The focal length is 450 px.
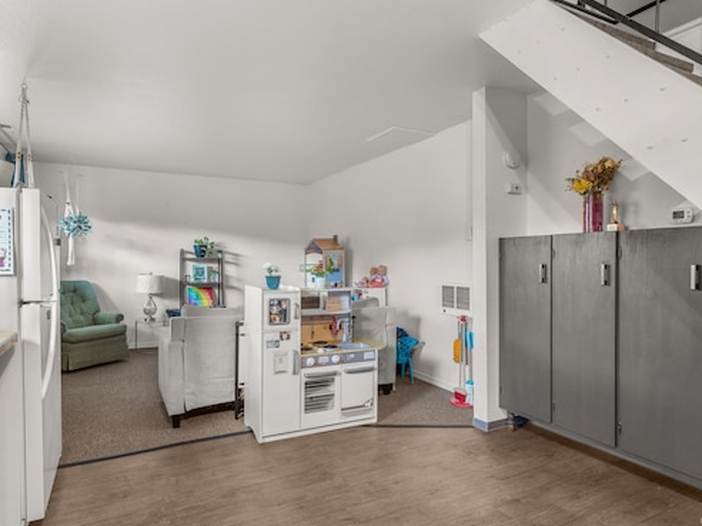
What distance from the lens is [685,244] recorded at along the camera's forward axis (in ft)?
8.46

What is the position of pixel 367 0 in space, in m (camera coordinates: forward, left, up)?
(2.29, -0.08, 1.37)

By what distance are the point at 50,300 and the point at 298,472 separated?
1792mm

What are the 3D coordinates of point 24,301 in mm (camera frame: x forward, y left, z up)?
(2067, 1603, -189)

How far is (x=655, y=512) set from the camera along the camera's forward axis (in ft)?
8.46

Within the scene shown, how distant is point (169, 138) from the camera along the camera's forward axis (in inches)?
187

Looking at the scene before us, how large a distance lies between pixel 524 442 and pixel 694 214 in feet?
6.17

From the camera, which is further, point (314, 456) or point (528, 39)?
point (314, 456)

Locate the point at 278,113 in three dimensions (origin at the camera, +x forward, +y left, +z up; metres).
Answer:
(3.98, 0.67, 1.37)

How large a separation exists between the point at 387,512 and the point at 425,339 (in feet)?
8.92

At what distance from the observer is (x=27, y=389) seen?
210 cm

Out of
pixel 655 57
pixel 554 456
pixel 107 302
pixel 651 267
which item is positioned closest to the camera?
pixel 655 57

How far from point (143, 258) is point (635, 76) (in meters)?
6.21

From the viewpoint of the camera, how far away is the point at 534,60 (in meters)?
2.50

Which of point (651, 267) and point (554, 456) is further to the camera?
point (554, 456)

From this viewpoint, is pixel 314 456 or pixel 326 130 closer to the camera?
pixel 314 456

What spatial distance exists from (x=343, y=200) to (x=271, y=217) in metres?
1.47

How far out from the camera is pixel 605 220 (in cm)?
332

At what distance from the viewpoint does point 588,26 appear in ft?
7.52

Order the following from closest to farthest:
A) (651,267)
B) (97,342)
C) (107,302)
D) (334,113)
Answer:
(651,267) < (334,113) < (97,342) < (107,302)

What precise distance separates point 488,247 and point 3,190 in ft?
10.4

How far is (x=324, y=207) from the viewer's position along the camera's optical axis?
7238 millimetres

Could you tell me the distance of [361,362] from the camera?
142 inches
